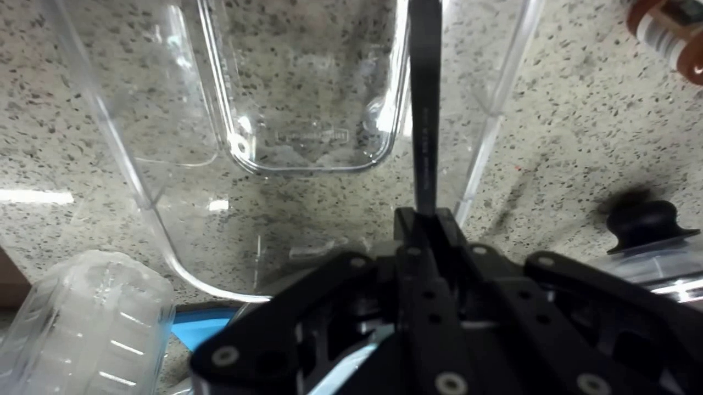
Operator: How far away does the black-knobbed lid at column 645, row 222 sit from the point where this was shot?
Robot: 27.6 centimetres.
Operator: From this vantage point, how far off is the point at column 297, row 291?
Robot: 10.6 centimetres.
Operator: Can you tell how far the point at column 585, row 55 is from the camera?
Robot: 21.1 centimetres.
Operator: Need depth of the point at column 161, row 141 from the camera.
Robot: 22.9 centimetres.
